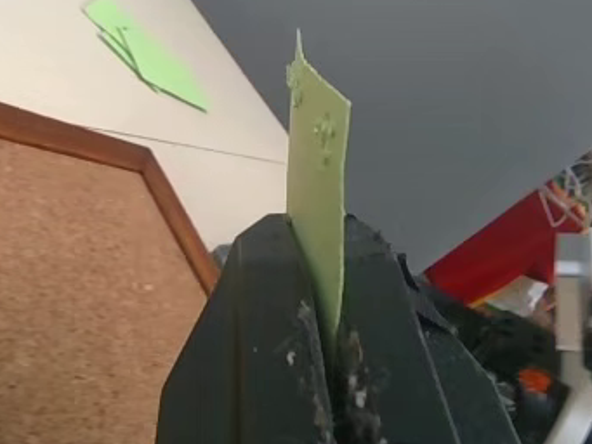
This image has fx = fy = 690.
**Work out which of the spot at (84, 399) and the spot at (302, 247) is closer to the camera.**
The spot at (302, 247).

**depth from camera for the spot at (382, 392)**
6.3 cm.

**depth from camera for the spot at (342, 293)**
7.2 cm.

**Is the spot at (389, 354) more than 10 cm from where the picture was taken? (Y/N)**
N.

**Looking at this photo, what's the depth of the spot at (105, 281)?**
24.1 cm.

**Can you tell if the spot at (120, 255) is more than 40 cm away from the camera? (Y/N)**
N.

